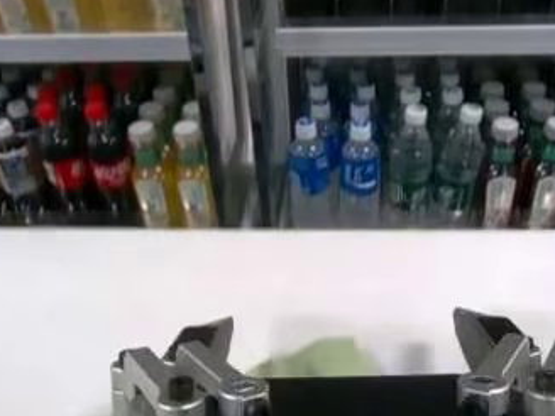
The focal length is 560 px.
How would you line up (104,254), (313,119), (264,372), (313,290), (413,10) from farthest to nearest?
1. (313,119)
2. (413,10)
3. (104,254)
4. (313,290)
5. (264,372)

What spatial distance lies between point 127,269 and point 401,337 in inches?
5.22

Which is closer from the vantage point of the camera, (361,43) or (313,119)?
(361,43)

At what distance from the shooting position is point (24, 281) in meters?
0.274

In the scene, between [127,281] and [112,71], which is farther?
[112,71]

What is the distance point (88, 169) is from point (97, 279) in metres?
0.691

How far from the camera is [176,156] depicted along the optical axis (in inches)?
35.89

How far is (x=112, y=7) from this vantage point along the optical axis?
2.575ft

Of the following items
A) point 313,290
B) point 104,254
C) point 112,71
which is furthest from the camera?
point 112,71

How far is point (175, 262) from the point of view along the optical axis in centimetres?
27.6

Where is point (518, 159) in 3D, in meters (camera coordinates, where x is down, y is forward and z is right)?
(-0.075, 0.838, 0.375)

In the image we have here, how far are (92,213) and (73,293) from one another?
729mm

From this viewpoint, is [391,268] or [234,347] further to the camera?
[391,268]

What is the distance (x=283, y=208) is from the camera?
90.8cm

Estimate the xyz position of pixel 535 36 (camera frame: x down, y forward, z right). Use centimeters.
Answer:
(-22.6, 70.6, 33.9)

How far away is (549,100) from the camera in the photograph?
866mm

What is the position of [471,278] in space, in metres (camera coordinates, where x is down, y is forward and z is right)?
(0.032, 0.251, 0.090)

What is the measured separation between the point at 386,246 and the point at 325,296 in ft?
0.147

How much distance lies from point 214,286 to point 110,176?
2.273 ft

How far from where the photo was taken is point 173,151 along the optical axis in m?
0.910

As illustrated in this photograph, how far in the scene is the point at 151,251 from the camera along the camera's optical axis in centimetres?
28.4

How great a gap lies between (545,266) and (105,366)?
19.9 cm

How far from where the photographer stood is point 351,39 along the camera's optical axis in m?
0.740
